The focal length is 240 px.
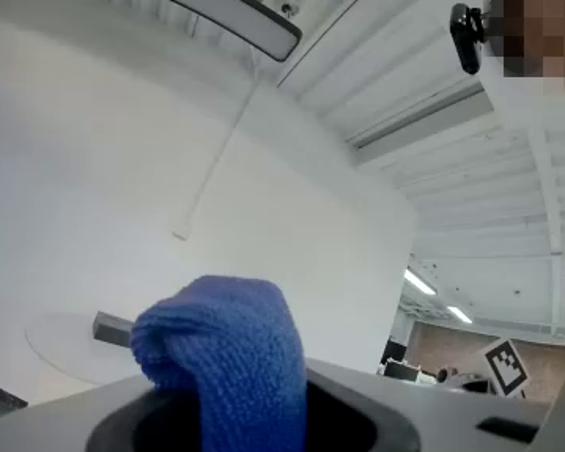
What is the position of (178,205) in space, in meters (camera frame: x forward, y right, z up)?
(1.215, -0.564, 0.119)

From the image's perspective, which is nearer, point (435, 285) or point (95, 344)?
point (95, 344)

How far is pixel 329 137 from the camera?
1.87m

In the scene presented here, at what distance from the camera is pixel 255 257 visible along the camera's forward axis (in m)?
1.41

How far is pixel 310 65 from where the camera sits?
1434mm

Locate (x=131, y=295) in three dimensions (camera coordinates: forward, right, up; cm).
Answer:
(102.5, -76.5, -35.2)

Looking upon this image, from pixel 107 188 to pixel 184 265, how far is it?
0.59 meters

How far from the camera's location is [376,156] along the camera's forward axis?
1.79 m

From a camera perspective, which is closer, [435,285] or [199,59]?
[199,59]

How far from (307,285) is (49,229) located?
1.58 meters

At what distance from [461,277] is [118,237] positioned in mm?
4548

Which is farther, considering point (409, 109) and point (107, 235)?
point (409, 109)

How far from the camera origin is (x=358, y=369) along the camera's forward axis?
1779 mm

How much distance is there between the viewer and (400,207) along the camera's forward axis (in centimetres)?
225.2

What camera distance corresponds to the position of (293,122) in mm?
1700

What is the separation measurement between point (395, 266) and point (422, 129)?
120.7cm

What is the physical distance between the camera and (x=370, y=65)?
1.30m

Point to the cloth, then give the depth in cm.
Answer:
(233, 396), 6.6 cm
